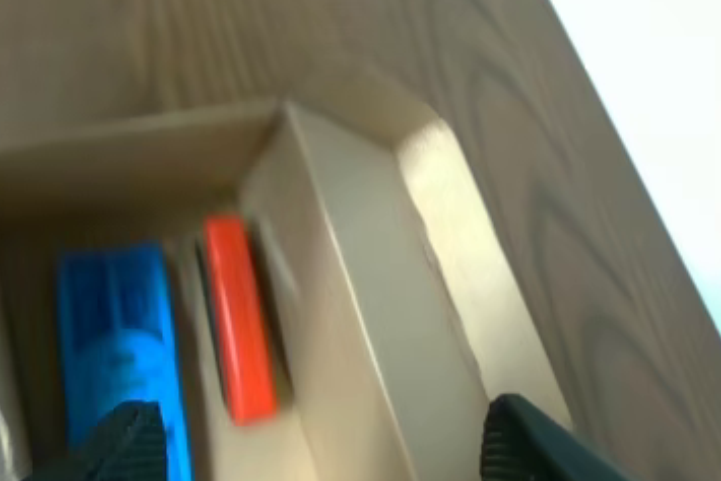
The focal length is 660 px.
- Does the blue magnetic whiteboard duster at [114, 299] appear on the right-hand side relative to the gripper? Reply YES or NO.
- NO
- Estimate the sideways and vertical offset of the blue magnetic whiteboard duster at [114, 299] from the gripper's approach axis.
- left 10.1 cm, then down 10.5 cm
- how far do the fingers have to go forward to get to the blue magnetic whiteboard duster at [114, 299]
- 20.1 cm
